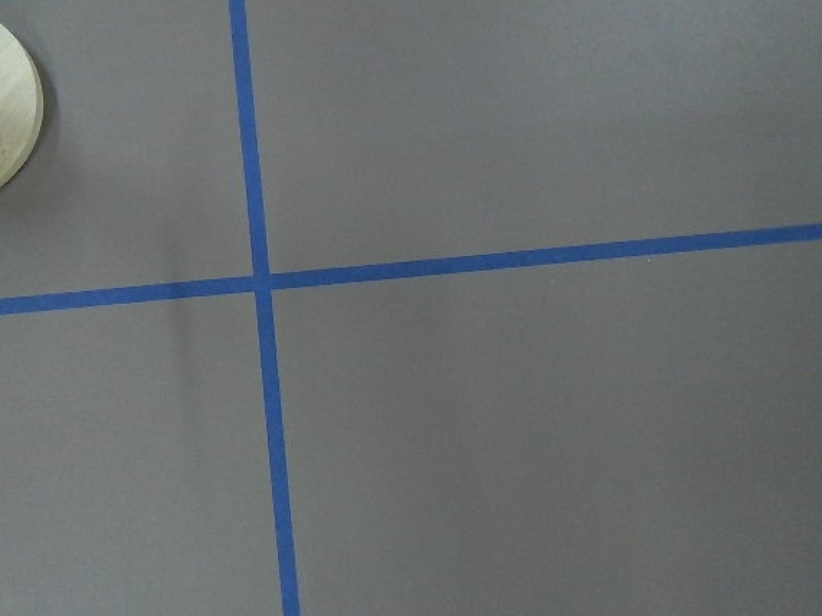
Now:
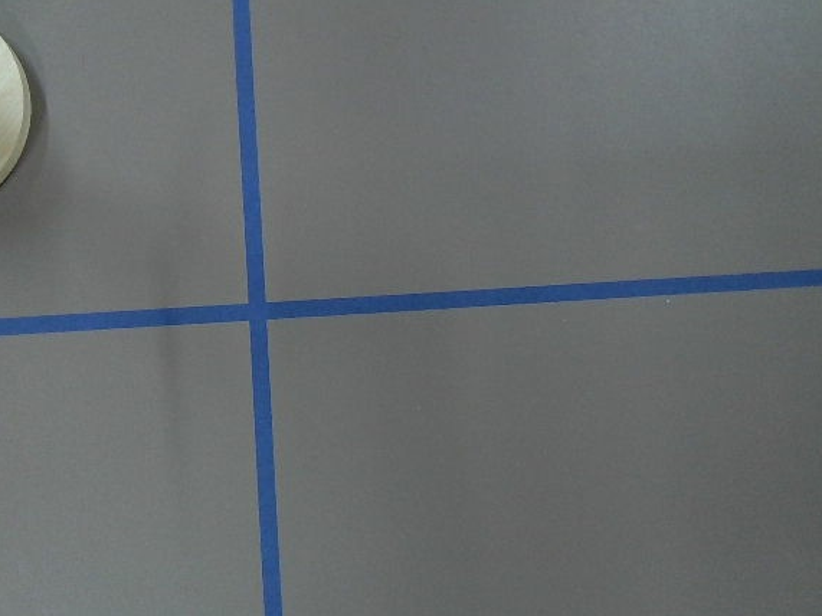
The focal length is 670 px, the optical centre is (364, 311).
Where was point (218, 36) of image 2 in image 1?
[216, 28]
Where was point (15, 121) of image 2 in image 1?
[28, 113]
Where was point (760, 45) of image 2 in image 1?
[726, 18]
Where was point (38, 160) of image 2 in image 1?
[51, 149]
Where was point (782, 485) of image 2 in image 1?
[763, 431]
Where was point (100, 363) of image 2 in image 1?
[115, 337]
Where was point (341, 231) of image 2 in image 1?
[338, 205]
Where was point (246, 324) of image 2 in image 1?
[252, 295]
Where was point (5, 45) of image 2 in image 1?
[16, 42]
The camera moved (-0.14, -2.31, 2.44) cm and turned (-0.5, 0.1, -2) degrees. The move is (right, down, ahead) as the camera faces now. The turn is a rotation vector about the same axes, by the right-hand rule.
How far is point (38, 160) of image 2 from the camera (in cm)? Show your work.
Match in image 1: (51, 149)
Lens distortion: small
Without the rotation = (51, 149) rotated by (0.5, -0.1, 2) degrees = (55, 132)
Disparity in y = 132 - 160 = -28 px
Pixels from centre = 132 - 311 = -179 px
Depth = (focal length * move down - pixels from centre * move ahead) / disparity = (670 * (-2.31) - (-179) * 2.44) / (-28) = (-1547.7 - (-436.76)) / (-28) = -1110.94 / (-28) = 39.7 cm
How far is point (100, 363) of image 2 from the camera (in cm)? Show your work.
Match in image 1: (115, 337)
Lens distortion: small
Without the rotation = (115, 337) rotated by (0.5, -0.1, 2) degrees = (113, 322)
Disparity in y = 322 - 363 = -41 px
Pixels from centre = 322 - 311 = 11 px
Depth = (focal length * move down - pixels from centre * move ahead) / disparity = (670 * (-2.31) - 11 * 2.44) / (-41) = (-1547.7 - 26.84) / (-41) = -1574.54 / (-41) = 38.4 cm
